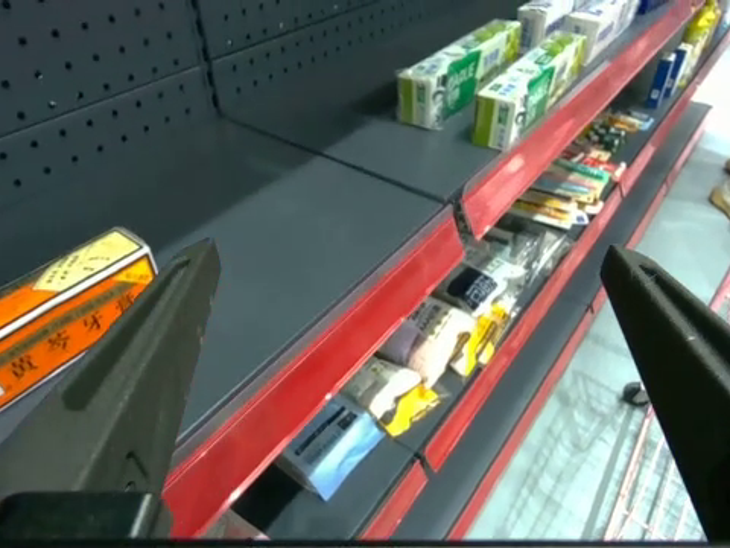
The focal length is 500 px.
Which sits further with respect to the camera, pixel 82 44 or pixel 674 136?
pixel 674 136

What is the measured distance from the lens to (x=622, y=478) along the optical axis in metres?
1.140

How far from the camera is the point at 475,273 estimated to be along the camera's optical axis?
819mm

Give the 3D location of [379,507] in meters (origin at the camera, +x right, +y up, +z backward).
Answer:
(0.019, -0.307, -0.653)

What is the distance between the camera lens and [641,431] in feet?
4.088

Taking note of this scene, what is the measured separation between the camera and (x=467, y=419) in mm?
781

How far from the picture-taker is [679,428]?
96 millimetres

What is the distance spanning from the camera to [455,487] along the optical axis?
3.438 feet

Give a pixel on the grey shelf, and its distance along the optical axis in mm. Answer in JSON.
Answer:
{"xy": [288, 230], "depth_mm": 396}

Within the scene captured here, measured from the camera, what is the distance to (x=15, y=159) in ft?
1.427

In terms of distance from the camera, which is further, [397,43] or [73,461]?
[397,43]

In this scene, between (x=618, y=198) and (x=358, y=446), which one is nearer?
(x=358, y=446)

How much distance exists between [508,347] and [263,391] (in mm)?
637

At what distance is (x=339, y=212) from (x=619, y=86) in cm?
48.7

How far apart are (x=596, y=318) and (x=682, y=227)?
661 mm

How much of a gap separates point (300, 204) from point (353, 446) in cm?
39.1

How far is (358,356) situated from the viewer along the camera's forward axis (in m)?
0.346

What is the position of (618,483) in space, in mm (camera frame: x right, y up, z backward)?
(613, -506, -1187)
